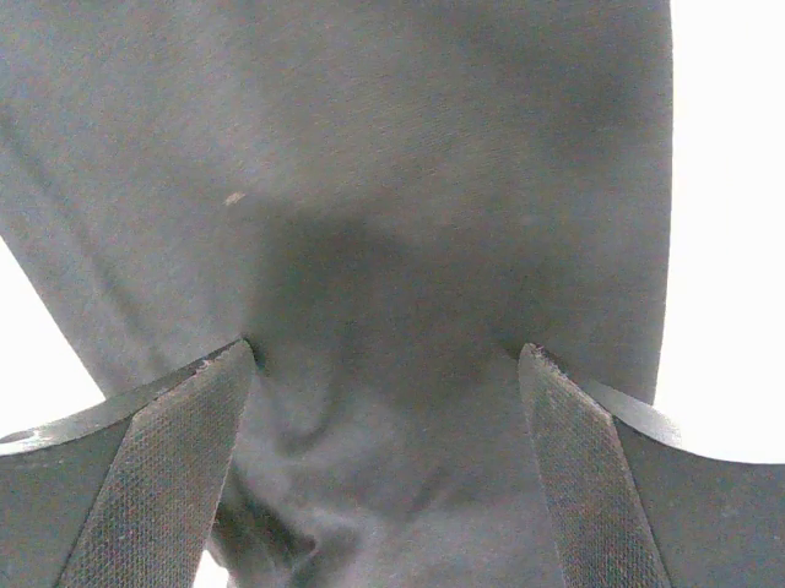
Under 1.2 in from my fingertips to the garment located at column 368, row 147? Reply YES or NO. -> NO
